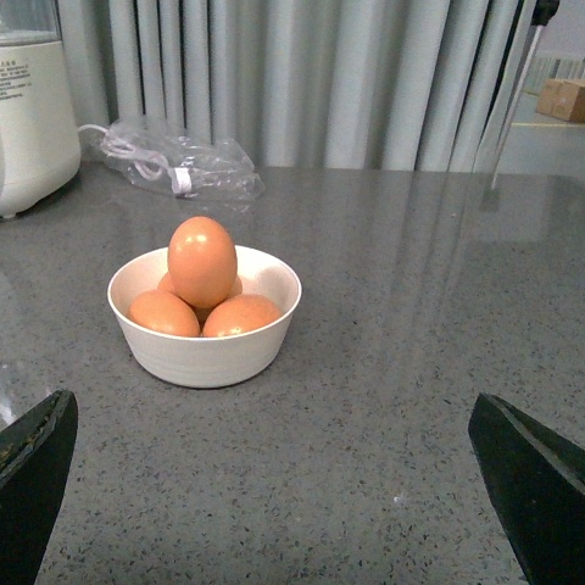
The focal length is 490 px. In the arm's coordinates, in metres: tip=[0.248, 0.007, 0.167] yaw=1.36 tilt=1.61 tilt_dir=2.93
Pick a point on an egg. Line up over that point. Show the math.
Egg: pixel (243, 313)
Going straight down, the gripper lands: below the picture
Error right in the picture ≈ -0.002 m
Error up in the picture ≈ 0.166 m
Picture right, in the arm's axes = (cos(yaw), sin(yaw)) = (cos(1.36), sin(1.36)) = (0.209, 0.978)
Picture up, in the arm's axes = (-sin(yaw), cos(yaw)) = (-0.978, 0.209)
Move = error right × picture right + error up × picture up = -0.002 × (0.209, 0.978) + 0.166 × (-0.978, 0.209) = (-0.163, 0.033) m
Target = tip + move = (0.248, 0.007) + (-0.163, 0.033) = (0.085, 0.040) m
Length of the move = √((-0.163)² + 0.033²) = 0.166 m
Lined up before moving (within 0.02 m)? 0.166 ≥ 0.02, so no
